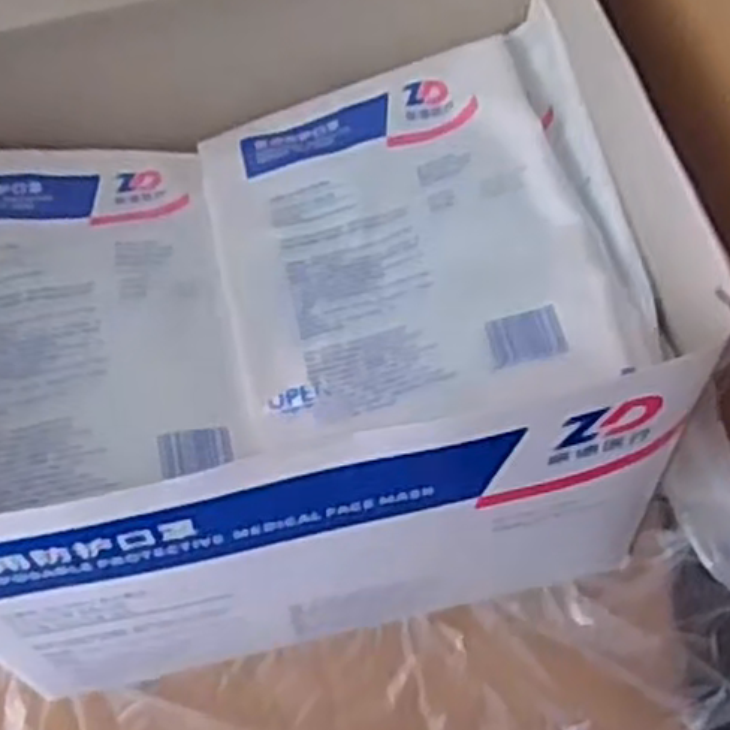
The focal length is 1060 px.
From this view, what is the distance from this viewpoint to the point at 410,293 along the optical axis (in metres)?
0.381

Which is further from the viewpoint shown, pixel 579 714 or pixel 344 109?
pixel 579 714

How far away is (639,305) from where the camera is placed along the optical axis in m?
0.361

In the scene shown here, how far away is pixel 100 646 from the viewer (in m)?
0.387

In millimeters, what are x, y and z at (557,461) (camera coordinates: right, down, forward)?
(61, 31, 335)

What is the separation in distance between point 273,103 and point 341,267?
0.091m

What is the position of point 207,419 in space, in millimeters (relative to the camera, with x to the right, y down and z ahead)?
(-54, 19, 364)

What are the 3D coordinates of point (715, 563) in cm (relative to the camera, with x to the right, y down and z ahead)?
(14.8, 8.4, 44.4)

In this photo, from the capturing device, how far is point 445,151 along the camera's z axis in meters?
0.411

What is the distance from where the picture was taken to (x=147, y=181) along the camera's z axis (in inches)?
16.63

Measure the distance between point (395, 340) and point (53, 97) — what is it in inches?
6.74

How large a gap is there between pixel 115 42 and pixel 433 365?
7.32 inches

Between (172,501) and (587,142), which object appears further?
(587,142)

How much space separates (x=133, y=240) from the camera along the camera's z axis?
0.405 meters

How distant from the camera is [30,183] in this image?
1.363 feet

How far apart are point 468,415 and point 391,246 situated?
0.278 feet

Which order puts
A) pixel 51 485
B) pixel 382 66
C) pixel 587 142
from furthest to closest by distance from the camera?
pixel 382 66 > pixel 587 142 > pixel 51 485

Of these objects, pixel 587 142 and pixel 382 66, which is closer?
pixel 587 142

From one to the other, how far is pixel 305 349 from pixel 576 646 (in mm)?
196

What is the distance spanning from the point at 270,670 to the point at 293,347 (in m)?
0.165

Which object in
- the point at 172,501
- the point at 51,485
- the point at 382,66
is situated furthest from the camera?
the point at 382,66

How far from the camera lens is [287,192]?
1.360 feet

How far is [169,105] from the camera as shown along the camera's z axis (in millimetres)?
436
